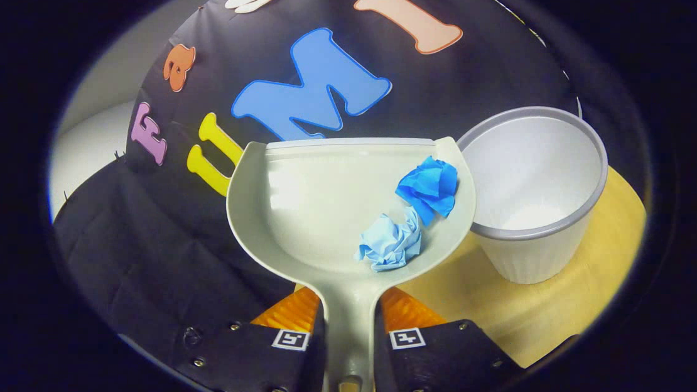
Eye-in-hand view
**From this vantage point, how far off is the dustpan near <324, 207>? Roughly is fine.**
approximately 17 cm

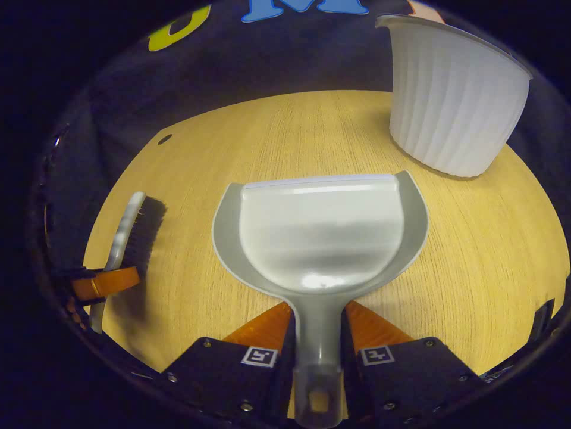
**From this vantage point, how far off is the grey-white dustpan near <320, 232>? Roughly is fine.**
approximately 17 cm

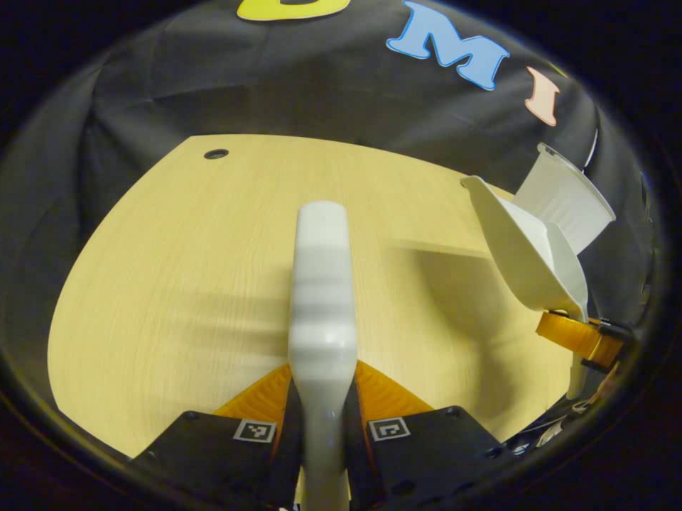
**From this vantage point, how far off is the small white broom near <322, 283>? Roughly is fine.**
approximately 12 cm

